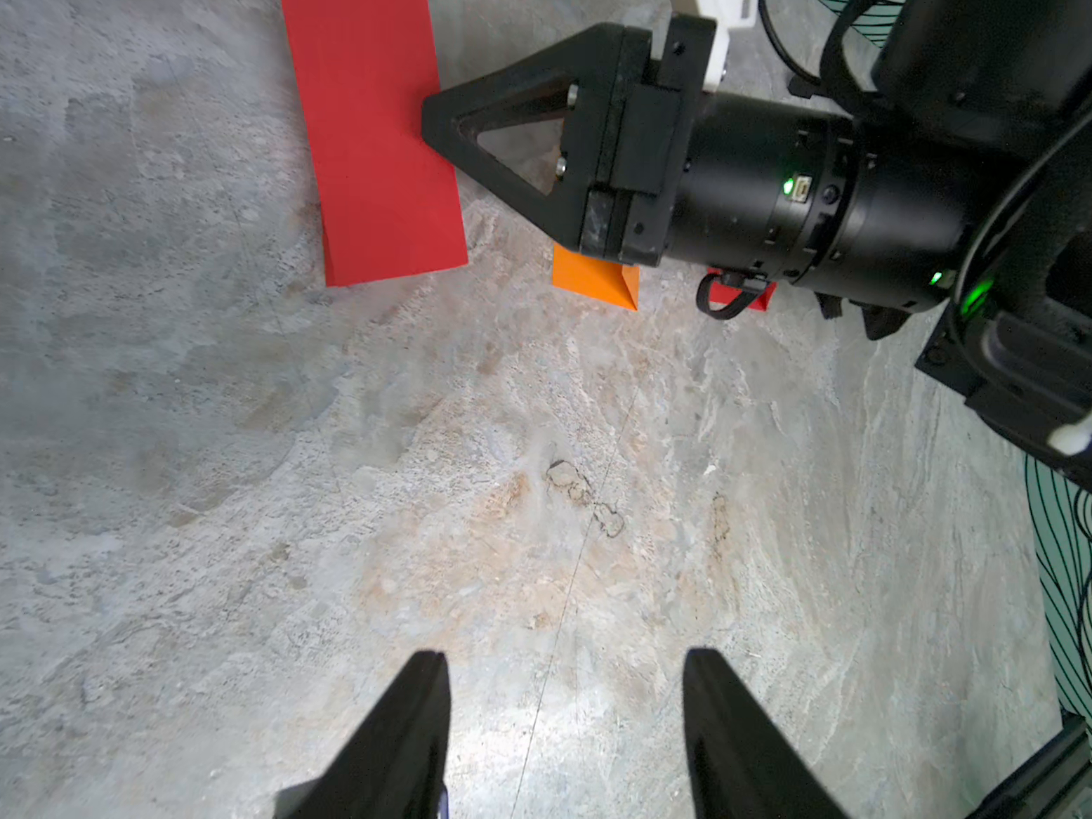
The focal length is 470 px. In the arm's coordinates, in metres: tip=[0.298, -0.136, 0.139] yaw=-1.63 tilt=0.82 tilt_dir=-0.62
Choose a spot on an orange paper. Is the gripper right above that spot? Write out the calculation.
Orange paper: pixel (618, 293)
Going straight down, the gripper lands at: (415, 581)
Gap right in the image ≈ 0.111 m
Gap up in the image ≈ 0.150 m
Image right, in the arm's axes = (cos(yaw), sin(yaw)) = (cos(-1.63), sin(-1.63)) = (-0.059, -0.998)
Image up, in the arm's axes = (-sin(yaw), cos(yaw)) = (0.998, -0.059)
Move = gap right × image right + gap up × image up = 0.111 × (-0.059, -0.998) + 0.150 × (0.998, -0.059) = (0.143, -0.120) m
New position = tip + move = (0.298, -0.136) + (0.143, -0.120) = (0.441, -0.256) m
Length of the move = √(0.143² + (-0.120)²) = 0.187 m
Lined up (within 0.02 m)? 0.187 ≥ 0.02, so no
